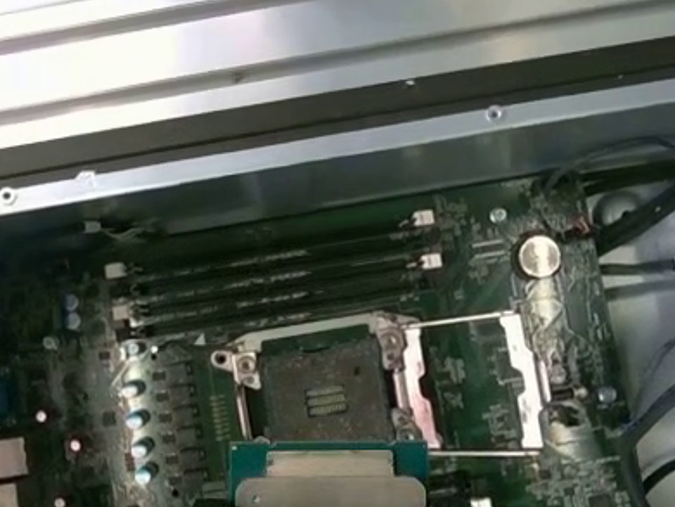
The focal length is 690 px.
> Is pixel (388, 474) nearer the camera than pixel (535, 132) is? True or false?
true
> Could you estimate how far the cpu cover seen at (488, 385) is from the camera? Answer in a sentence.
From where the picture was taken, the cpu cover seen at (488, 385) is about 336 mm away.
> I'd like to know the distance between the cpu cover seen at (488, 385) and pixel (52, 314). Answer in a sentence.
Between the cpu cover seen at (488, 385) and pixel (52, 314), the distance is 215 mm.
